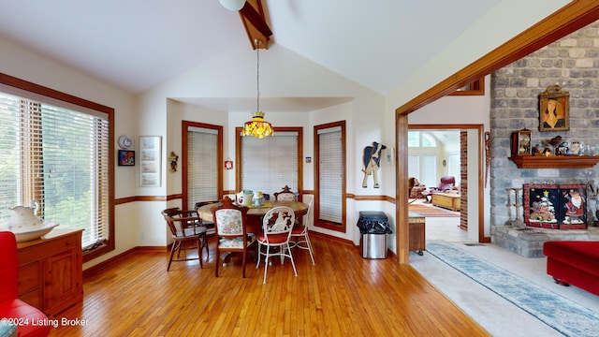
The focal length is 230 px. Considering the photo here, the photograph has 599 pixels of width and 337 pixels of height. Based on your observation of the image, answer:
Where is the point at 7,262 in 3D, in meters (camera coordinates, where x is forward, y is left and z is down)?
(1.59, 2.05, 0.66)

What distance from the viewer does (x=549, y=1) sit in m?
1.27

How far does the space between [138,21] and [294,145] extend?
10.2ft

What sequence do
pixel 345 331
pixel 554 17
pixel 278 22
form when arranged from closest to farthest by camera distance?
pixel 554 17
pixel 345 331
pixel 278 22

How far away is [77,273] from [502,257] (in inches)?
217

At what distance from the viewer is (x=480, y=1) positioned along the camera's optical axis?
1.64 m

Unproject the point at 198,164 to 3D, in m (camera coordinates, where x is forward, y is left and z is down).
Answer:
(4.50, 2.00, -0.08)

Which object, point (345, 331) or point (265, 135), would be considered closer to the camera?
point (345, 331)

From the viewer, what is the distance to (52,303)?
2.11 m

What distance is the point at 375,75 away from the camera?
11.1ft

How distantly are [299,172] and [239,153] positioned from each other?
4.46 feet

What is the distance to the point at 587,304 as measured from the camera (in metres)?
2.26

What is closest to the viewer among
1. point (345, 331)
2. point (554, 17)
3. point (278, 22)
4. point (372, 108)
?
point (554, 17)

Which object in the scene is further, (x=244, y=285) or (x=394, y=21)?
(x=244, y=285)

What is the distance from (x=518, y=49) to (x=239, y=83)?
3503 millimetres

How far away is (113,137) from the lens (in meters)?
3.42

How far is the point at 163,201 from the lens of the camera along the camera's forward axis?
3.80 meters

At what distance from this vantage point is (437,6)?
1837 millimetres

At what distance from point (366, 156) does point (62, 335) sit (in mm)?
4026

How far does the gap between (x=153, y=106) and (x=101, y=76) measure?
796 mm

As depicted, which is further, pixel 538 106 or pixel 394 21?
pixel 538 106

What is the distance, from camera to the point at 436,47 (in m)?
2.29

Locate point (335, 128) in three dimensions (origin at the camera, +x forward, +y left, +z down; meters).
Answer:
(4.43, -0.70, -0.78)
